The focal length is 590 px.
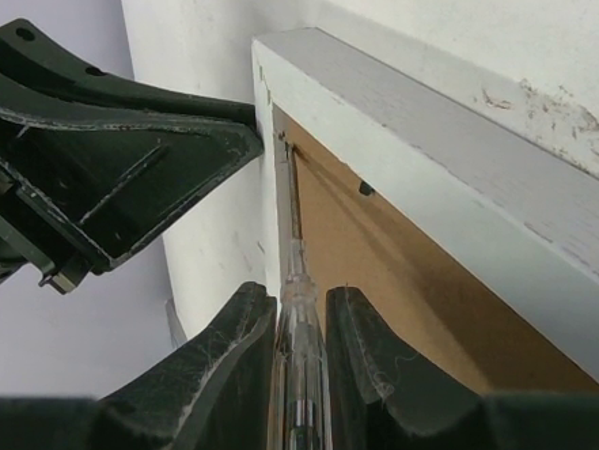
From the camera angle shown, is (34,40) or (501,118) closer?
(501,118)

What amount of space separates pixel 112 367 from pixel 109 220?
725 mm

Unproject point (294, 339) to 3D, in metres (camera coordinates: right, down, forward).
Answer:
(-0.001, 0.025, 0.129)

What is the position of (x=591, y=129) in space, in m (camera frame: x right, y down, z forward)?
(0.057, -0.019, 0.114)

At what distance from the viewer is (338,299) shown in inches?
4.84

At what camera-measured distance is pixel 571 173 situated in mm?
117

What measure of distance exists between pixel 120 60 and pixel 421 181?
2.086 ft

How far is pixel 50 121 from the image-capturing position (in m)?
0.213

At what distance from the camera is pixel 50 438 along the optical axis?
0.031 m

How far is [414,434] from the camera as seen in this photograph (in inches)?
1.59

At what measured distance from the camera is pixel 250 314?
113 millimetres

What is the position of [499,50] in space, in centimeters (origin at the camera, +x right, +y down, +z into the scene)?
(4.5, -3.9, 13.2)

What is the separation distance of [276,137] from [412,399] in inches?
5.77

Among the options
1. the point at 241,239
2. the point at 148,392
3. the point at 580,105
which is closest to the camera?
the point at 148,392

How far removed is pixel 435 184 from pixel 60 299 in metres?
0.773

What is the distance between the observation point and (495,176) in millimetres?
117

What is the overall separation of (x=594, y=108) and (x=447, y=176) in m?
0.031

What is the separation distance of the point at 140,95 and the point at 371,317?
16.1cm

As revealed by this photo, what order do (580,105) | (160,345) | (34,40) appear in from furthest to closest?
(160,345) → (34,40) → (580,105)

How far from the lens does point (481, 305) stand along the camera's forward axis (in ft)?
0.416

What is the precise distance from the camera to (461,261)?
12.2 centimetres

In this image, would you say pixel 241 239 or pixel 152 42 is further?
pixel 152 42
